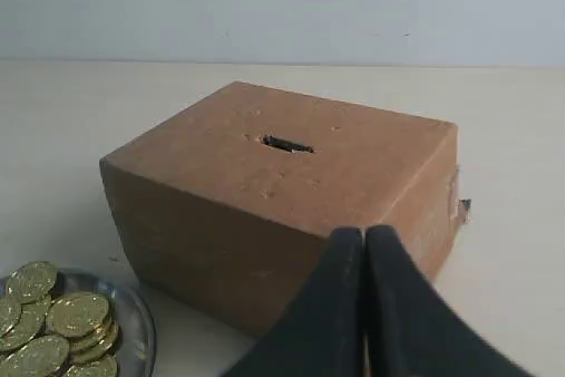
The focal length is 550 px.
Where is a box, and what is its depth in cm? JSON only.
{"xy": [224, 204], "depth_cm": 30.1}
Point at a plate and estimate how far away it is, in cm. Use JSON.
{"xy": [143, 342], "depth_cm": 35.6}
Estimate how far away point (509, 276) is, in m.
0.379
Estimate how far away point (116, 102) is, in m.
0.669
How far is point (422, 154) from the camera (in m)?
0.326
